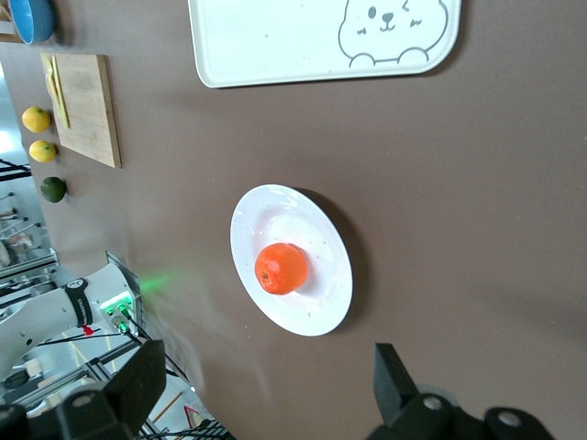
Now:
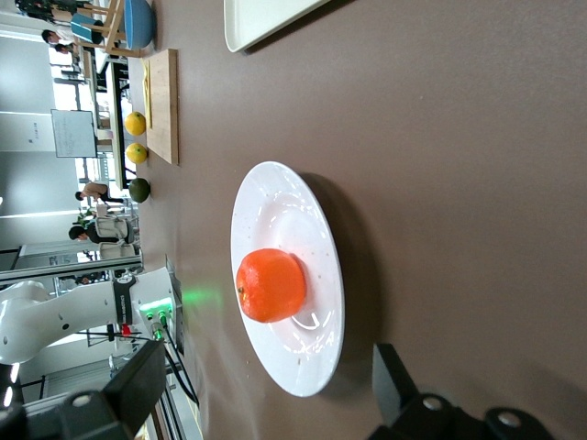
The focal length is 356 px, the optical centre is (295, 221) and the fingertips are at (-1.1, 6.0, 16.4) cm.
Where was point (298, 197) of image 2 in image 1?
[295, 206]
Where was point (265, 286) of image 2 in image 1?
[285, 270]
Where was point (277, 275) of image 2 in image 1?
[290, 261]
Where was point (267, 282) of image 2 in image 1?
[286, 268]
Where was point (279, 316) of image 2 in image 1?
[294, 288]
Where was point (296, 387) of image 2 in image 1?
[311, 330]
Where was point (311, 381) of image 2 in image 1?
[324, 325]
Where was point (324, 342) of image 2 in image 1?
[330, 299]
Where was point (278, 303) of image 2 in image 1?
[295, 280]
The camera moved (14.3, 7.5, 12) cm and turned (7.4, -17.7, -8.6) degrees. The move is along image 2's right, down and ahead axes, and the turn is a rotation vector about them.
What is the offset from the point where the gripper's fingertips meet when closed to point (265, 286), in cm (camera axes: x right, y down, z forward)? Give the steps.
Match in image 1: (285, 270)
Lens distortion: small
With the camera's turn undone = (285, 270) rotated by (-7.4, 17.7, 8.6) degrees = (387, 327)
Shift in x = 387 - 265 = 122 px
Pixels from centre = 387 - 295 = 92 px
Depth = (focal length * move right - pixels from centre * move ahead) / shift = (356 * 14.3 - 92 * 12) / 122 = (5090.8 - 1104) / 122 = 3986.8 / 122 = 32.7 cm
Right of the camera = (x - centre x) * depth / focal length = (265 - 295) * 32.7 / 356 = -2.8 cm
Down from the camera = (y - centre y) * depth / focal length = (286 - 221) * 32.7 / 356 = 6.0 cm
From the fingertips = (right, down, depth) - fingertips = (-2.8, 6.0, 32.7) - (-1.1, 6.0, 16.4) = (-1.7, 0.0, 16.3) cm
Is that point where the fingertips would close? no
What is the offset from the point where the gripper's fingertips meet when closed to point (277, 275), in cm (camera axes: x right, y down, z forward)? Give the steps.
Match in image 1: (290, 261)
Lens distortion: small
With the camera's turn undone = (290, 261) rotated by (-7.4, 17.7, 8.6) degrees = (394, 319)
Shift in x = 394 - 277 = 117 px
Pixels from centre = 394 - 295 = 99 px
Depth = (focal length * move right - pixels from centre * move ahead) / shift = (356 * 14.3 - 99 * 12) / 117 = (5090.8 - 1188) / 117 = 3902.8 / 117 = 33.4 cm
Right of the camera = (x - centre x) * depth / focal length = (277 - 295) * 33.4 / 356 = -1.7 cm
Down from the camera = (y - centre y) * depth / focal length = (275 - 221) * 33.4 / 356 = 5.1 cm
From the fingertips = (right, down, depth) - fingertips = (-1.7, 5.1, 33.4) - (-1.1, 6.0, 16.4) = (-0.6, -0.9, 17.0) cm
Is that point where the fingertips would close? no
